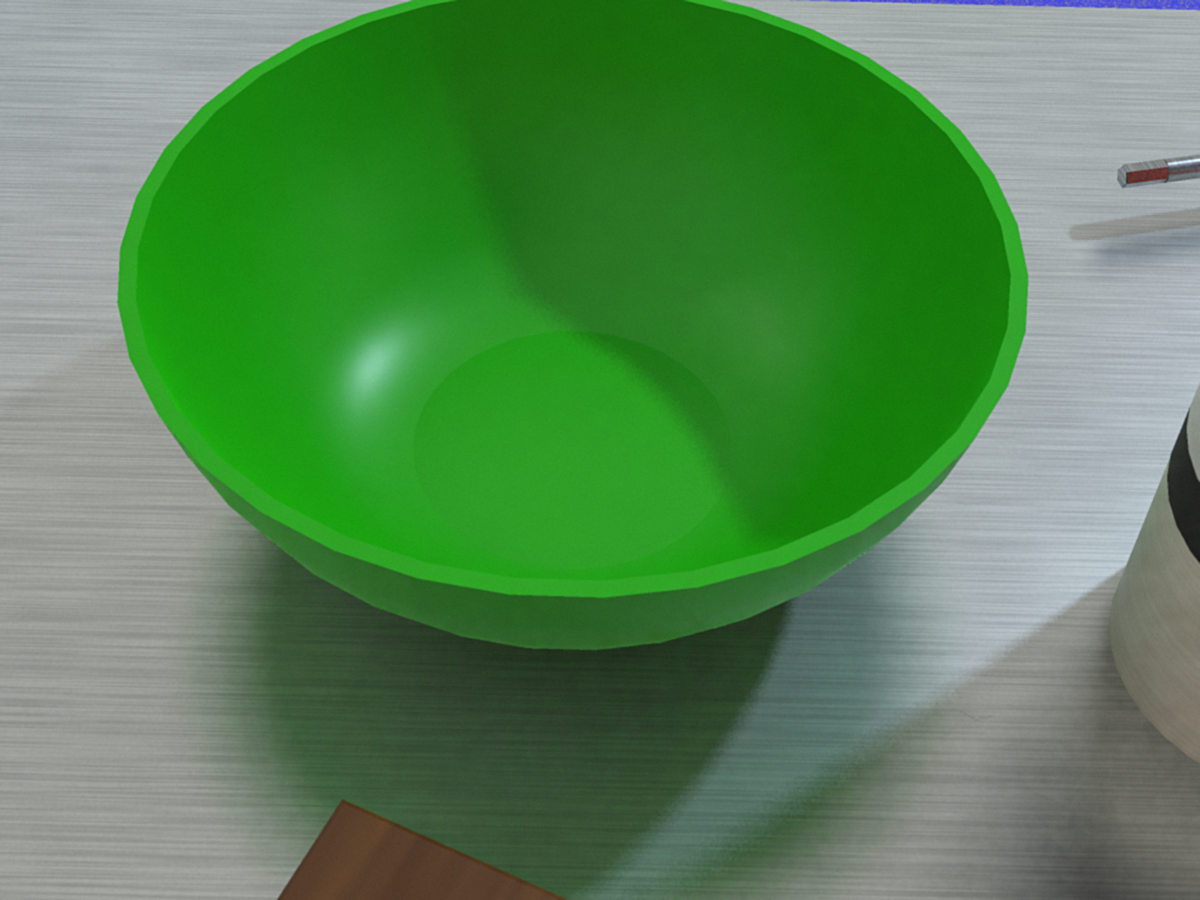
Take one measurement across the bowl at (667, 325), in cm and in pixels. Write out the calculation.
Actual size ≈ 14.7 cm
Opposite edges: (122, 325), (1025, 325)
Size in pixels = 1025 − 122 = 903 px
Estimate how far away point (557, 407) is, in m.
0.340
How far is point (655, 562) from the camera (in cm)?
31.4
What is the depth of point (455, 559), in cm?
31.3
